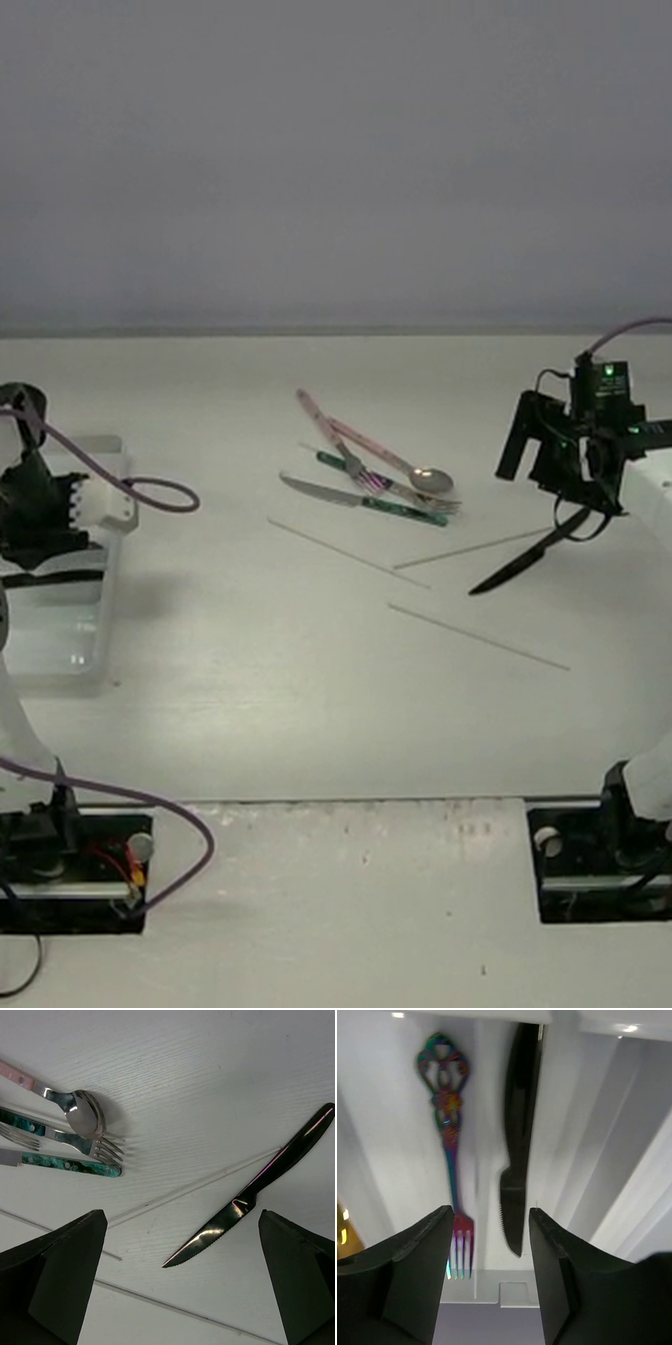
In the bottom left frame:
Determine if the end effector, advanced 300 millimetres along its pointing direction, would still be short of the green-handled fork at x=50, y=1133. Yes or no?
No.
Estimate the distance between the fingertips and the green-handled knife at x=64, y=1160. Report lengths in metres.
0.185 metres, roughly.
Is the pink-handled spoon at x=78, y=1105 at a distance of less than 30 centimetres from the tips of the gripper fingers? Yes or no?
Yes.
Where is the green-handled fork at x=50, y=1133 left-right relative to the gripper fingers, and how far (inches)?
It's 5.3 inches left.
